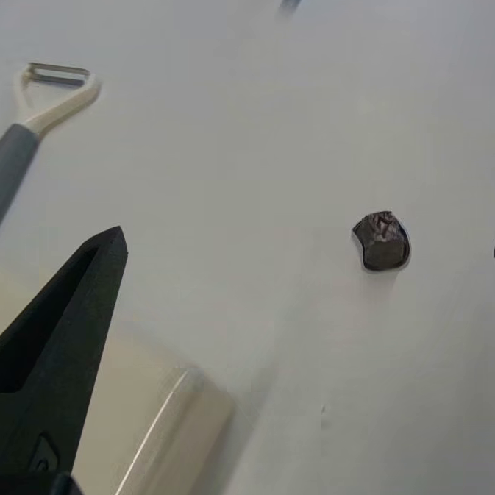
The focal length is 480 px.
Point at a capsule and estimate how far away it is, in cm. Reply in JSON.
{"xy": [382, 241], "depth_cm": 25.0}
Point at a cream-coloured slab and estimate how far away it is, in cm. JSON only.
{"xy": [132, 414], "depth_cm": 16.4}
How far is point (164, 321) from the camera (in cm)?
27.4
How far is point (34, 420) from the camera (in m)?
0.071
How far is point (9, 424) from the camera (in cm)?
6.7
